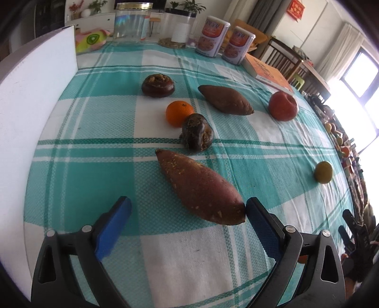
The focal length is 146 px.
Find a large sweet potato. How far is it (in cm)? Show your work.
Pixel: (199, 189)
Edges: (184, 206), (212, 170)
Size in the image = sqrt((212 - 184)^2 + (206 - 170)^2) = 46 px
Real size: about 3.7 cm
Distance = focal length * real size / size in the image = 146 * 3.7 / 46 = 11.7 cm
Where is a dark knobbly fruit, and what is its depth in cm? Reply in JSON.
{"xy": [197, 135], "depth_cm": 14.0}
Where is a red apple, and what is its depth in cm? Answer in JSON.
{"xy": [283, 105], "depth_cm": 23.1}
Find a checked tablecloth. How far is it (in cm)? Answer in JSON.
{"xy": [94, 180], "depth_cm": 11.7}
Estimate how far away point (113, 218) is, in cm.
8.0
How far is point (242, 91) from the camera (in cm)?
27.4
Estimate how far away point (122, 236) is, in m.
0.102
